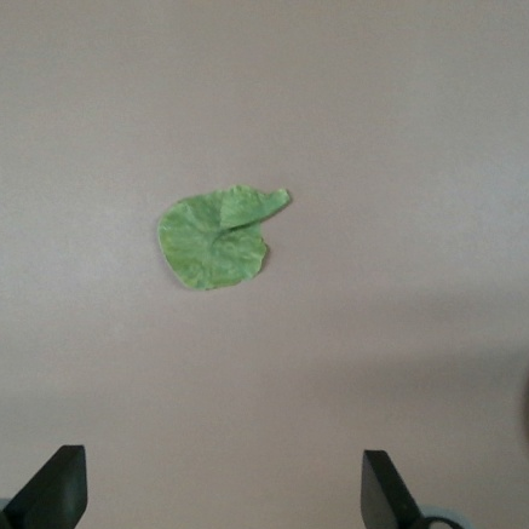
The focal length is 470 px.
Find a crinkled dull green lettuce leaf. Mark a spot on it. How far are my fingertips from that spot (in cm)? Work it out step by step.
Where the fingertips would meet: pixel (224, 473), depth ~ 16.4 cm
Crinkled dull green lettuce leaf: pixel (211, 242), depth ~ 50.7 cm
Ahead = object depth - fingertip depth = 50.7 - 16.4 = 34.3 cm
Right of the fingertips ~ -3.6 cm
Down from the fingertips ~ -11.9 cm
Straight-line distance = sqrt(ahead**2 + right**2 + down**2) = sqrt(34.3**2 + (-3.6)**2 + (-11.9)**2) = 36.5 cm
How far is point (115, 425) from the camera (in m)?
0.524
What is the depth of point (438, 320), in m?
0.504
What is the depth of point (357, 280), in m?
0.505
